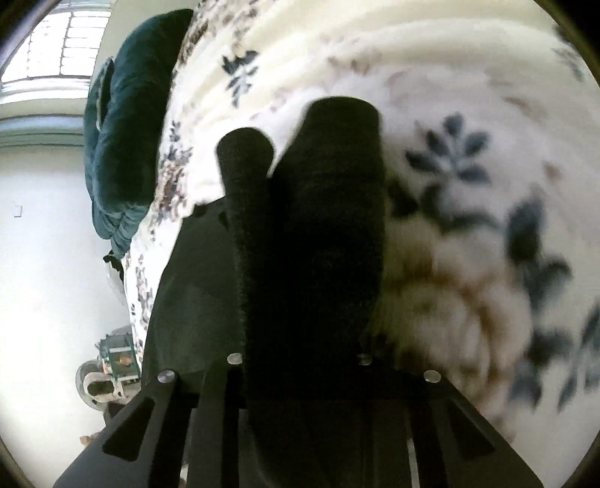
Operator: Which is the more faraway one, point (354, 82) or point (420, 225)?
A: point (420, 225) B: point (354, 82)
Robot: B
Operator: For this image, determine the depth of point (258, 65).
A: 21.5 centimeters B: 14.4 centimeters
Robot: A
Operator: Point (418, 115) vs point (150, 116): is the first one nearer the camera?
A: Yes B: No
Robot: A
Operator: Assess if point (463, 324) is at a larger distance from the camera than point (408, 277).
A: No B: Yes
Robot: A
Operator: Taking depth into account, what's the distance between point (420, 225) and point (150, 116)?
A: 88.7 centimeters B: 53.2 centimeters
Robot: B
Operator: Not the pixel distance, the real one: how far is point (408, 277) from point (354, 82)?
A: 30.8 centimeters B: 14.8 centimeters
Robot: B
